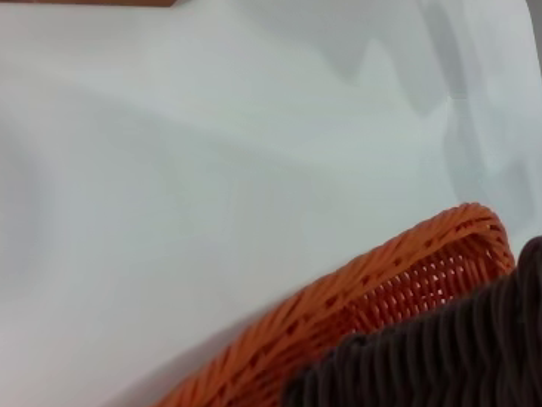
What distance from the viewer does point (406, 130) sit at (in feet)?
1.858

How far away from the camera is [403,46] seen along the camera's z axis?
0.578 metres

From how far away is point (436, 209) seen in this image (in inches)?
22.84

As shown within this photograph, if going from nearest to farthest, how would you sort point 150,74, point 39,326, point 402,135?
point 39,326, point 150,74, point 402,135

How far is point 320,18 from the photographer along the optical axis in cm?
51.0

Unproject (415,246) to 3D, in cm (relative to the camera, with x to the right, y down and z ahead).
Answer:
(6.2, 1.8, 38.2)

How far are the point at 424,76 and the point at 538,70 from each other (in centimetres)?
19.6

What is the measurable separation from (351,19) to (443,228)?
181 millimetres

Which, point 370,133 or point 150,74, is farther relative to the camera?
point 370,133

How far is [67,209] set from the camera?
1.166 ft

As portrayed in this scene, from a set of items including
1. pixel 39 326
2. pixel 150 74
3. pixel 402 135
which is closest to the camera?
pixel 39 326

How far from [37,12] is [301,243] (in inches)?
6.97

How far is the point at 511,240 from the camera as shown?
0.664 metres

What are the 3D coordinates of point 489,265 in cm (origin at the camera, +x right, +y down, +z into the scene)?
(11.1, 3.1, 44.8)

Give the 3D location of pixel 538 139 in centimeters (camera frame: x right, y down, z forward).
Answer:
(21.9, -5.2, 72.8)

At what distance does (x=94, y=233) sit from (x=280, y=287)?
0.383ft

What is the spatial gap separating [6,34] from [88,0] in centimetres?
107.5

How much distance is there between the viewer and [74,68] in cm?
36.9

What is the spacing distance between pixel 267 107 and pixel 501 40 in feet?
1.006

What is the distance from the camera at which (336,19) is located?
52.2 cm

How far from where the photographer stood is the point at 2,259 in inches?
12.99

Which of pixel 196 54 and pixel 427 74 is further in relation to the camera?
pixel 427 74

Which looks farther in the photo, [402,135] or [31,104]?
[402,135]
